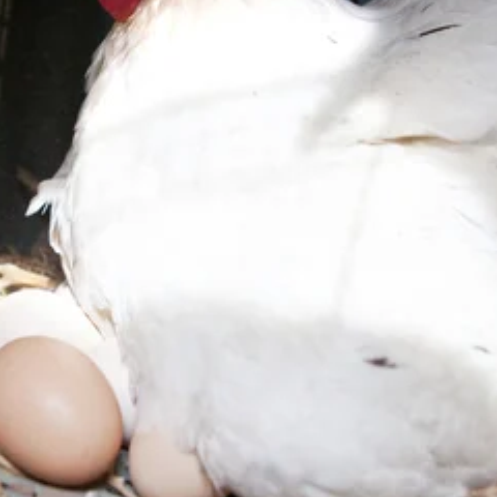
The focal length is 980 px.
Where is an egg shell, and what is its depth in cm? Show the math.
Location: (50, 411)
Endpoints: (3, 348), (102, 475)
Span in the image = √((102 - 3)² + (475 - 348)²) = 161 px
Physical span ≈ 5.4 cm
Depth = focal length × physical span / span in the image = 980 × 5.4 / 161 = 32.9 cm
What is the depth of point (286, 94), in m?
0.36
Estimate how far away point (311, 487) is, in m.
0.30
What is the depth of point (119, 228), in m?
0.35
